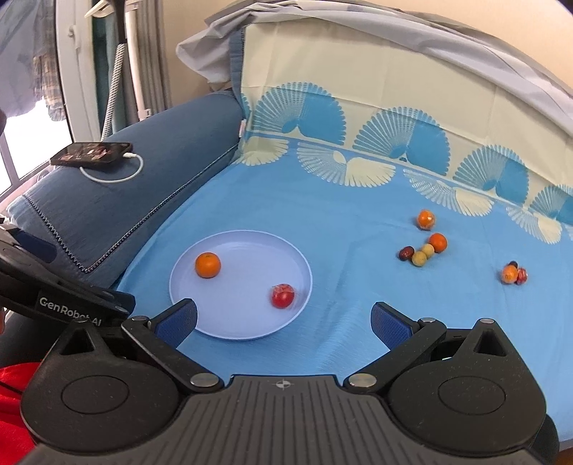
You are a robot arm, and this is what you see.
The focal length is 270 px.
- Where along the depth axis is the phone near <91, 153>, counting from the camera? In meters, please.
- Estimated at 0.345 meters.
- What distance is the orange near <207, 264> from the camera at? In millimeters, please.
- Somewhere near 371 millimeters.
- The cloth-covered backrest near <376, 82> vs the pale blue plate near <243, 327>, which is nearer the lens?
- That's the pale blue plate.
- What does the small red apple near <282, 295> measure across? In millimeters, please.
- Maybe 30 millimeters.
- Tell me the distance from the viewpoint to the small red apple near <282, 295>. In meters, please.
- 0.340 meters, roughly.
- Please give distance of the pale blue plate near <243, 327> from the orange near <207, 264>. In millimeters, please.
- roughly 107 millimeters
